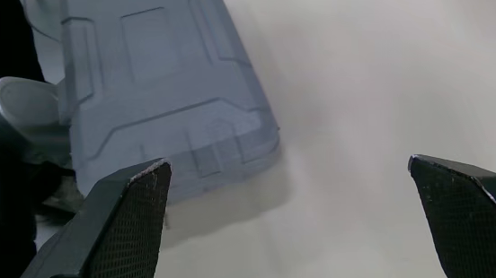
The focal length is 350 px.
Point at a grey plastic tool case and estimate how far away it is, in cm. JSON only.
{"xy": [163, 85], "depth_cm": 21.8}
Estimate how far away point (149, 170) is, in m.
0.08
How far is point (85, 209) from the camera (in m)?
0.07
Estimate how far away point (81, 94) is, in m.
0.22
